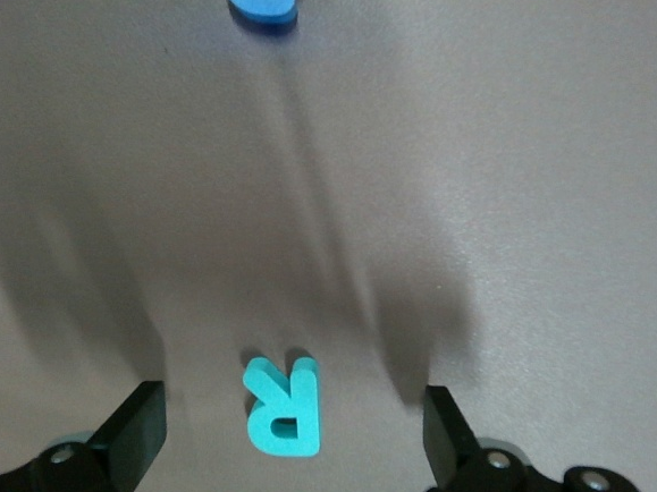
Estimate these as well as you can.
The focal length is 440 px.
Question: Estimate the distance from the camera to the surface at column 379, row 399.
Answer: 15.4 cm

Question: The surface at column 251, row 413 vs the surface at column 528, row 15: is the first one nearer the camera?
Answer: no

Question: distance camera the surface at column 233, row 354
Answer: 15.3 cm

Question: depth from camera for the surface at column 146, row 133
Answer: 13.8 cm

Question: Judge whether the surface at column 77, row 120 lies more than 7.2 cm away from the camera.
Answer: yes

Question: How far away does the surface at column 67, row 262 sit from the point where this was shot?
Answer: 14.8 cm

